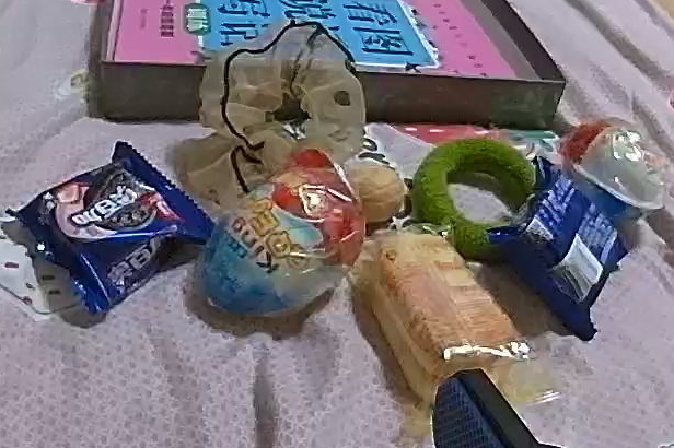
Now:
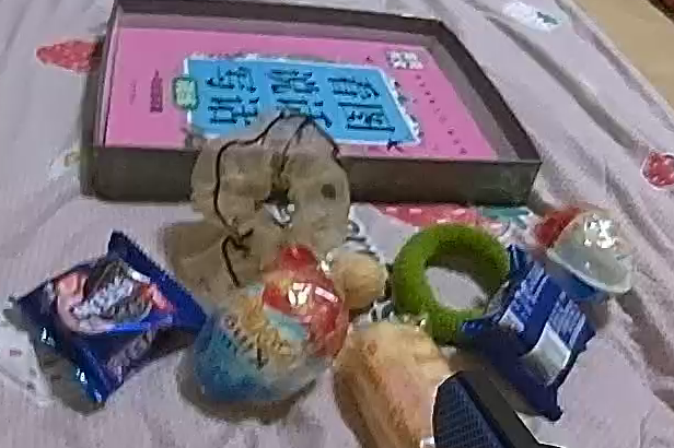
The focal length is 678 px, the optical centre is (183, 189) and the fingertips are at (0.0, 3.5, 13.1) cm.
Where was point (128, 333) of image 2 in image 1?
[130, 241]
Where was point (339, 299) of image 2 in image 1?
[355, 204]
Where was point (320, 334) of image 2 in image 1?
[334, 237]
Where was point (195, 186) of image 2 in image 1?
[203, 97]
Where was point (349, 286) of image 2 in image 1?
[366, 196]
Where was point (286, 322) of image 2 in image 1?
[298, 223]
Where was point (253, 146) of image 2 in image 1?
[263, 56]
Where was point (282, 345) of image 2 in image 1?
[294, 248]
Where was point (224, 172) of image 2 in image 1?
[233, 81]
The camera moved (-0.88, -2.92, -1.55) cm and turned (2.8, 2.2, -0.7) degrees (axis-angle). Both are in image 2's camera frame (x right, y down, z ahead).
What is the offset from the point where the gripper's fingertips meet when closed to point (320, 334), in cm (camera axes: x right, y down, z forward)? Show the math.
In image 1: (334, 237)
Lens distortion: too large to triangulate
Estimated depth ~ 28.0 cm
Right of the camera ~ 5.8 cm
Down from the camera ~ 6.2 cm
From the fingertips = (right, down, depth) - fingertips = (5.8, 6.2, 28.0) - (0.0, 3.5, 13.1) = (5.8, 2.7, 14.9) cm
If I closed now, would that point be between the fingertips? no
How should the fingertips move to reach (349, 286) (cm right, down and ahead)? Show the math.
In image 1: (366, 196)
Lens distortion: small
Without the rotation = (366, 196) rotated by (-2.8, -2.2, 0.7) degrees = (338, 231)
Shift in y = 231 - 286 = -55 px
Pixels from centre = 231 - 189 = 42 px
Depth = (focal length * move down - pixels from centre * move ahead) / shift = (678 * (-2.92) - 42 * (-1.55)) / (-55) = (-1979.76 - (-65.1)) / (-55) = -1914.66 / (-55) = 34.8 cm
Right of the camera ~ 8.8 cm
Down from the camera ~ 5.2 cm
From the fingertips = (right, down, depth) - fingertips = (8.8, 5.2, 34.8) - (0.0, 3.5, 13.1) = (8.8, 1.7, 21.7) cm
If I closed now, would that point be between the fingertips? no
